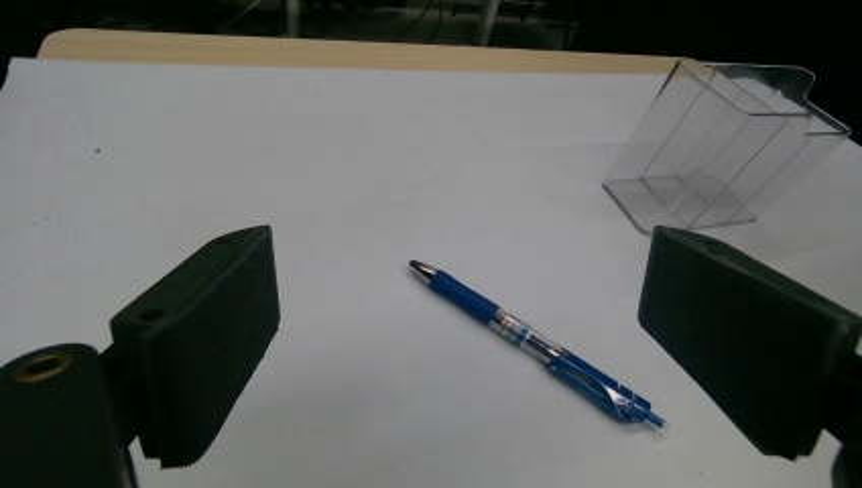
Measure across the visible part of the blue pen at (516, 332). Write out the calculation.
True size: about 15.3 cm
Edges: (410, 262), (658, 428)
Apparent size = sqrt((658 - 410)^2 + (428 - 262)^2) = 298 px
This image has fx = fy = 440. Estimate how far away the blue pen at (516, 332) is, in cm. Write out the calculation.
Depth = focal length * true size / apparent size = 440 * 15.3 / 298 = 22.6 cm
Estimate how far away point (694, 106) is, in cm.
27.0
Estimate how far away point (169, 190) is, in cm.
25.7
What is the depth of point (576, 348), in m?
0.241
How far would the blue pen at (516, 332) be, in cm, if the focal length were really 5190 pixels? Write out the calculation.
Depth = focal length * true size / apparent size = 5190 * 15.3 / 298 = 266.5 cm
